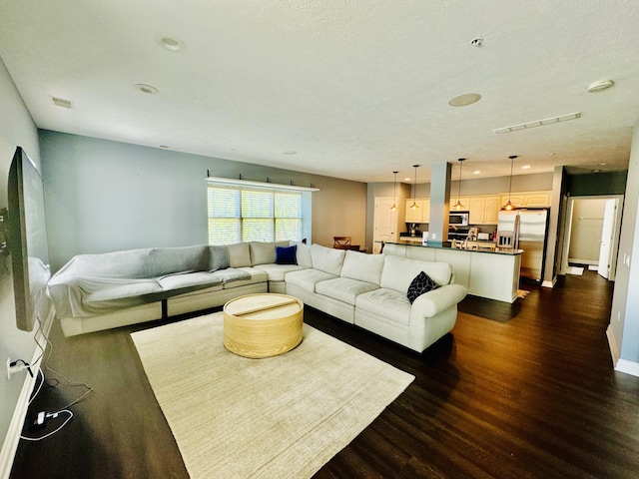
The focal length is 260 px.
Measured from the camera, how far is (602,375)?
2.41 metres

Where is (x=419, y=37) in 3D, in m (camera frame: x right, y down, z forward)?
(0.64, -1.28, 1.64)

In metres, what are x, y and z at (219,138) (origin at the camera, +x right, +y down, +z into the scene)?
(-1.50, -1.51, 3.86)

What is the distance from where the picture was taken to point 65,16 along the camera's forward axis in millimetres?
1519

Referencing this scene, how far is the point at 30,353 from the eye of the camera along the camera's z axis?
91.4 inches

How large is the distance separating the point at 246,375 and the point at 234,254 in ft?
9.40

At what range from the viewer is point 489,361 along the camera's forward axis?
2.60 metres

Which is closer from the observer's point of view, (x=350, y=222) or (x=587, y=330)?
(x=587, y=330)

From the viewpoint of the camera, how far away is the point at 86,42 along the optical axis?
1.75m

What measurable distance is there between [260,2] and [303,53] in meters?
0.48

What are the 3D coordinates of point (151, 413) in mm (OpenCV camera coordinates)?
(-1225, 1269, 1884)

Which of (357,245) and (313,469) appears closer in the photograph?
(313,469)

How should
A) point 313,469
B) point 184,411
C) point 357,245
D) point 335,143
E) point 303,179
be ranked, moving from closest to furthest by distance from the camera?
point 313,469 < point 184,411 < point 335,143 < point 303,179 < point 357,245

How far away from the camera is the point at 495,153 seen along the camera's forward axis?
14.9 feet

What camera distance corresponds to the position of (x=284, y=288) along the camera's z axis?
15.0 ft

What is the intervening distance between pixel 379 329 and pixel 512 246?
467 cm

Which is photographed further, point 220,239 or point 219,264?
point 220,239

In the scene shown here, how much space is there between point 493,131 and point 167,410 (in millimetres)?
4578

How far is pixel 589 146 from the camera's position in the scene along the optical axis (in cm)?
395

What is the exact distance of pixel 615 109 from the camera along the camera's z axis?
2615mm

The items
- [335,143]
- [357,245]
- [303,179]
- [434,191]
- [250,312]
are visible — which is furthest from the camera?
[357,245]

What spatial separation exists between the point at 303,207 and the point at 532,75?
5582mm

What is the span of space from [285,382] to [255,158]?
429 centimetres
